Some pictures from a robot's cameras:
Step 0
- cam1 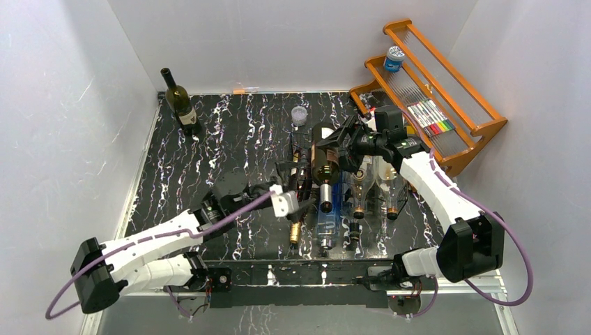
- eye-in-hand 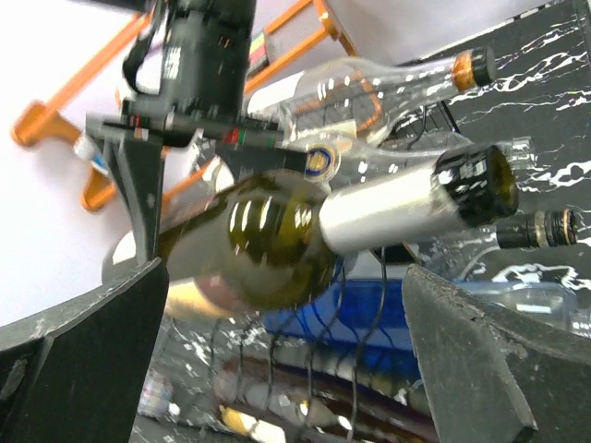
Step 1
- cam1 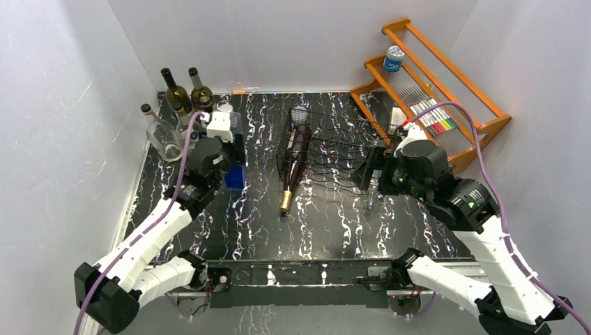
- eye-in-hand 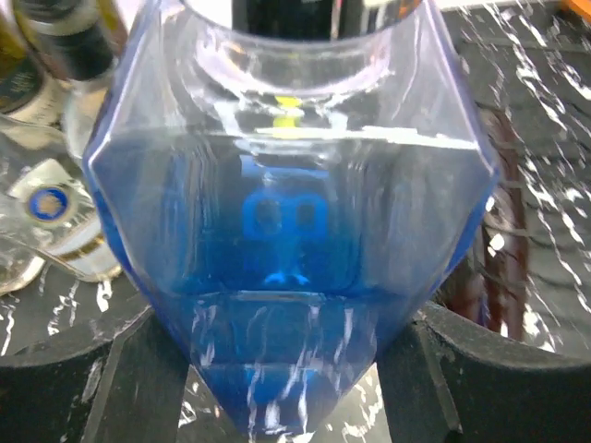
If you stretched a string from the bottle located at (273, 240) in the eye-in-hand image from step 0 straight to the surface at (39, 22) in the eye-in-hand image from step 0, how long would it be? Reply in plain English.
Approximately 77.0 centimeters.
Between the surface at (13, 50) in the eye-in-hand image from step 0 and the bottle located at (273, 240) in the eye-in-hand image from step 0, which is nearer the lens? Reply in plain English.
The bottle located at (273, 240) in the eye-in-hand image from step 0 is the nearer one.
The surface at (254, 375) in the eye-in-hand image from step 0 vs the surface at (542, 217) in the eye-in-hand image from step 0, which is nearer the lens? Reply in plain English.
Closer: the surface at (542, 217) in the eye-in-hand image from step 0
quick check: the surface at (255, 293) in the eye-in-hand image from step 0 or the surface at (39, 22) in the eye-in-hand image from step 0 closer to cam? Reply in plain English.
The surface at (255, 293) in the eye-in-hand image from step 0, I think.
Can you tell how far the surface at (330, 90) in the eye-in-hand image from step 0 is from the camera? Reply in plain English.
Looks like 37.4 centimeters.
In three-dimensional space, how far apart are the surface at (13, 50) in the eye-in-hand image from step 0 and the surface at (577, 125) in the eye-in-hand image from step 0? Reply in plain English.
About 82.0 centimeters.
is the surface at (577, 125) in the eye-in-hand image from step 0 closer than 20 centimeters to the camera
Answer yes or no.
No.
